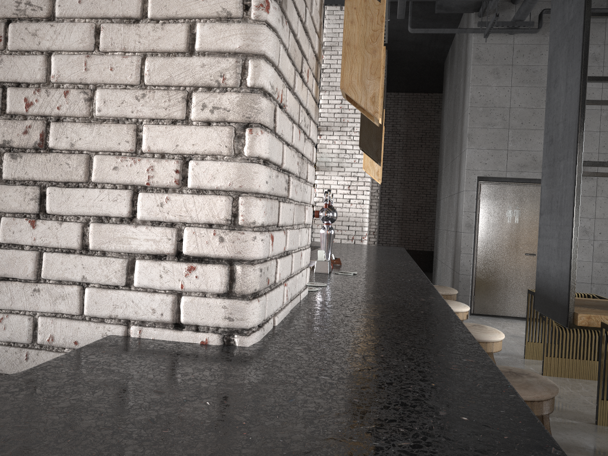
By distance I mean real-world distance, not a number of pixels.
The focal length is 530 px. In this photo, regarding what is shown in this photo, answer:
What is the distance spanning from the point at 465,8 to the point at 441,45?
319 cm

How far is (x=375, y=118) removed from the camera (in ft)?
5.47

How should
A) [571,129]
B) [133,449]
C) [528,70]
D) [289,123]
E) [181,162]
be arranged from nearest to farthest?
[133,449]
[181,162]
[289,123]
[571,129]
[528,70]

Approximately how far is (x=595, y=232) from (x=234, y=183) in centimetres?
781

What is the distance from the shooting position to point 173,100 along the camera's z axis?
107 cm

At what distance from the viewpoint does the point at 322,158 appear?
8.12 metres

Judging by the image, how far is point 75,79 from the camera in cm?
110

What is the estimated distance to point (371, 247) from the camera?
524 centimetres

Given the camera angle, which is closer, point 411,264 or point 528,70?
point 411,264

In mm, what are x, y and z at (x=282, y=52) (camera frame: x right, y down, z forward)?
(-47, -368, 1177)

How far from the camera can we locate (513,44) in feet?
25.4

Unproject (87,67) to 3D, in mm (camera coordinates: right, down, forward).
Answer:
(-448, -310, 1090)

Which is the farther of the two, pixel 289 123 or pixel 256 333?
pixel 289 123

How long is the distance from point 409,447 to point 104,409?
39 centimetres

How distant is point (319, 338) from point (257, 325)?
151 mm

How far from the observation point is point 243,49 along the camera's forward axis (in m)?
1.05

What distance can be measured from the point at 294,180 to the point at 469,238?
6881 millimetres

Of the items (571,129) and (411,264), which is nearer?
(411,264)

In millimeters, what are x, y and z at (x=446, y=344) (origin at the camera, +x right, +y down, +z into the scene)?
(315, 281, 1160)

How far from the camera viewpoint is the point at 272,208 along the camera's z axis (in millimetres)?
1164

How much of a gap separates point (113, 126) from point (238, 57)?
0.97ft

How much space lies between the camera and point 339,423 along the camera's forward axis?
26.7 inches

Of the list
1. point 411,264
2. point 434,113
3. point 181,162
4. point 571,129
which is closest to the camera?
point 181,162
